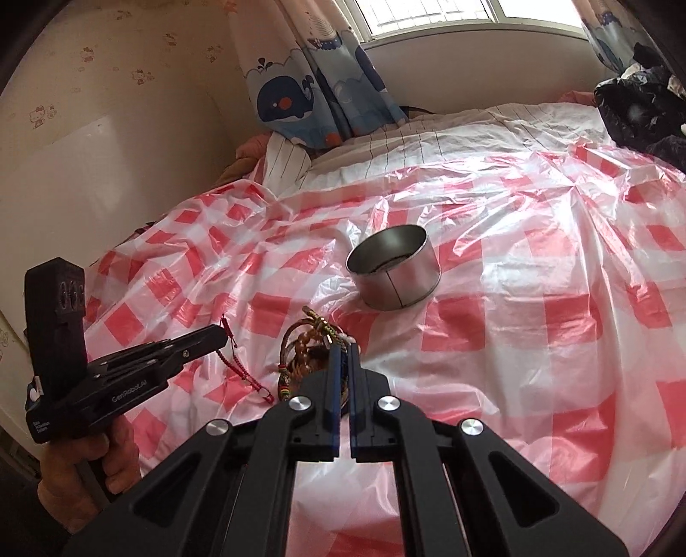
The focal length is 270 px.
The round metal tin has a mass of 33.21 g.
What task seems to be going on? Picking up beaded jewellery
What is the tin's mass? 33.21 g
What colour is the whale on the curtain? The whale on the curtain is dark blue.
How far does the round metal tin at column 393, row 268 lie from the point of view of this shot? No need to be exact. 25 centimeters
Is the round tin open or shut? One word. Open
